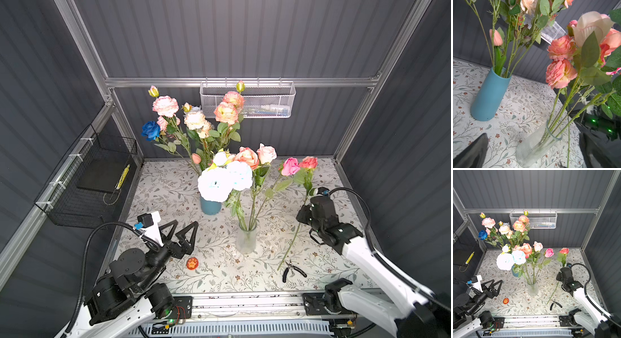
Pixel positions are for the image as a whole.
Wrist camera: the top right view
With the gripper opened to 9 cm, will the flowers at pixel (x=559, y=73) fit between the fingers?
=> yes
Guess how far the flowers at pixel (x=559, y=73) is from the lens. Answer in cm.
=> approx. 21.3 cm
